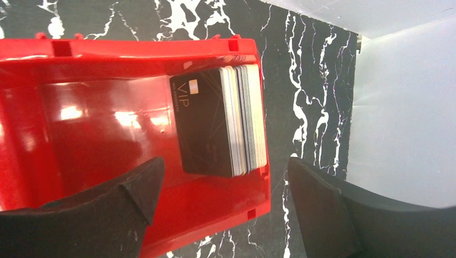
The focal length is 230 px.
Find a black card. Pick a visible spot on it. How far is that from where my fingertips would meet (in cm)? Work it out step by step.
Where the fingertips would meet: pixel (225, 161), depth ≈ 14.9 cm
Black card: pixel (198, 103), depth ≈ 18.6 cm
Forward = object depth - fingertip depth = 18.6 - 14.9 = 3.7 cm
Right of the fingertips ≈ -2.2 cm
Down from the fingertips ≈ -4.1 cm
Straight-line distance = √(forward² + right² + down²) = √(3.7² + (-2.2)² + (-4.1)²) = 5.9 cm
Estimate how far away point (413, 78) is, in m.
0.301
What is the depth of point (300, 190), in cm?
12.1
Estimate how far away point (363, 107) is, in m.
0.363
